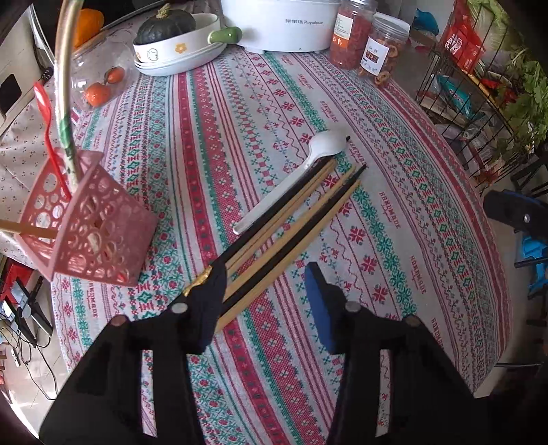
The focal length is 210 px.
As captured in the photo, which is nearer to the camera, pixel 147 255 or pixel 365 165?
pixel 147 255

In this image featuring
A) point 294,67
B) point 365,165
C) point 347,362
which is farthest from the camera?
point 294,67

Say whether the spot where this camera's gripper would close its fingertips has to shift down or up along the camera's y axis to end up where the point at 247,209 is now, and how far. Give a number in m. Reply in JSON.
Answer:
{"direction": "up", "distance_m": 0.040}

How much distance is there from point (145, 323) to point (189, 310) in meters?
0.02

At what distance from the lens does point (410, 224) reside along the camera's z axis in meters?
0.17

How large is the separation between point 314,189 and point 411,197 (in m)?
0.11

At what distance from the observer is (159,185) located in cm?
18.8

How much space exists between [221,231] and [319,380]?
0.491 ft

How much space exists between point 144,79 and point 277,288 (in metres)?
0.38

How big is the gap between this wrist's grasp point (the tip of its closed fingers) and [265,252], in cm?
3.3

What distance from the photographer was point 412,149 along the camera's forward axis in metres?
0.21

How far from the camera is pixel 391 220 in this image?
176mm

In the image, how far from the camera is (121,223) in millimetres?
123

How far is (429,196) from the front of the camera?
0.19 metres

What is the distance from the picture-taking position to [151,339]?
6.1 centimetres

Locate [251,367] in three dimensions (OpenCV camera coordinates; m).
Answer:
(-0.010, 0.116, 0.130)

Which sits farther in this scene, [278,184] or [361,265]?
[278,184]

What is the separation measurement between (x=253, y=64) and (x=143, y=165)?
0.23 metres

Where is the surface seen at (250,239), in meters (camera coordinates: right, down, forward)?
(-0.011, 0.020, 0.168)

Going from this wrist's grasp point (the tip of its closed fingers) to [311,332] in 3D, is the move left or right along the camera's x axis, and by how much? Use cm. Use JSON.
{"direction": "right", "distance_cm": 3.6}

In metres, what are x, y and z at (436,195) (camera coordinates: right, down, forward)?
(0.203, -0.023, 0.186)

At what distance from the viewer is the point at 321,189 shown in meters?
0.19

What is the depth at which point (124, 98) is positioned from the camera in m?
0.25

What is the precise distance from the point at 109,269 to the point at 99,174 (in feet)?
0.22

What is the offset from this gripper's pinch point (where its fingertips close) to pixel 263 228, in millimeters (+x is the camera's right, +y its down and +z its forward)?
(-1, -24, 41)

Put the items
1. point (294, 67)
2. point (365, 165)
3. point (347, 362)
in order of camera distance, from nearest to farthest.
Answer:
1. point (347, 362)
2. point (365, 165)
3. point (294, 67)
